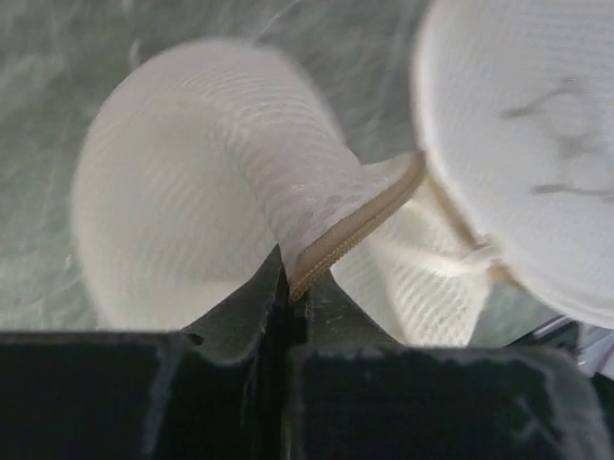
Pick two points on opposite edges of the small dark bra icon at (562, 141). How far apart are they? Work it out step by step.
Actual size ≈ 4.3 cm
Edges: (543, 94), (583, 195)
Size in the image = √((583 − 543)² + (195 − 94)²) = 109 px
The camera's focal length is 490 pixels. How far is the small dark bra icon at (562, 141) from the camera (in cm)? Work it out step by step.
Depth = focal length × actual size ÷ size in the image = 490 × 4.3 ÷ 109 = 19.3 cm
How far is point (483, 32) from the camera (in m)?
0.188
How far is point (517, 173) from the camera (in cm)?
20.5
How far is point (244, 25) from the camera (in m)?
0.285
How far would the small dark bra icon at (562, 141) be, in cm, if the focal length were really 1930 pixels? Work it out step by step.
Depth = focal length × actual size ÷ size in the image = 1930 × 4.3 ÷ 109 = 76.1 cm
